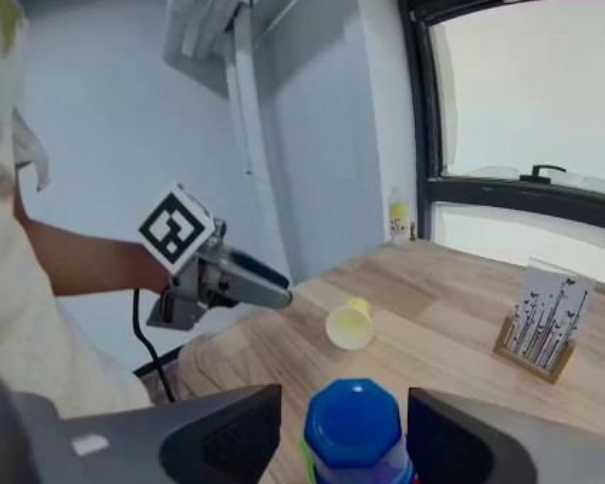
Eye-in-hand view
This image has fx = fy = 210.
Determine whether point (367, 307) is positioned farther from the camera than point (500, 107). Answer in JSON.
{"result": false}
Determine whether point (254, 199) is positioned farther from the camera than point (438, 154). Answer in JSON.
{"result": true}
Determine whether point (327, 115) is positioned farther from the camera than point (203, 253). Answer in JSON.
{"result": true}
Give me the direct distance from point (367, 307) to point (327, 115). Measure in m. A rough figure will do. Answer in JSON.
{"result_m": 0.86}
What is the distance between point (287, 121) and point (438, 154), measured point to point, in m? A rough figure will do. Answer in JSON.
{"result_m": 0.81}
